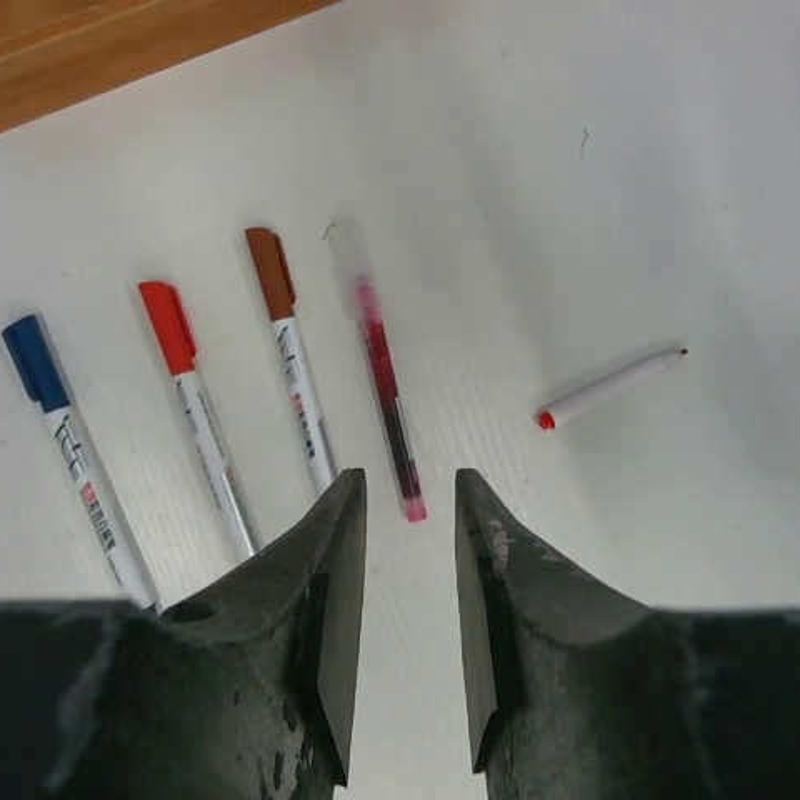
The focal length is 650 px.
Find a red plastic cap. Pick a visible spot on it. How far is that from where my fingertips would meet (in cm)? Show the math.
Where the fingertips would meet: pixel (408, 483), depth ≈ 14.9 cm
Red plastic cap: pixel (162, 300), depth ≈ 27.6 cm
Forward = object depth − fingertip depth = 27.6 − 14.9 = 12.7 cm
Right of the fingertips ≈ -10.7 cm
Down from the fingertips ≈ -6.1 cm
Distance = √(forward² + right² + down²) = √(12.7² + (-10.7)² + (-6.1)²) = 17.7 cm
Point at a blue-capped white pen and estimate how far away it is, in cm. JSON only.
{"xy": [25, 340], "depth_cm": 26.5}
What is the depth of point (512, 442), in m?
0.318
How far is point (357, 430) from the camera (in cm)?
30.3
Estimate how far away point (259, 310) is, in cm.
29.4
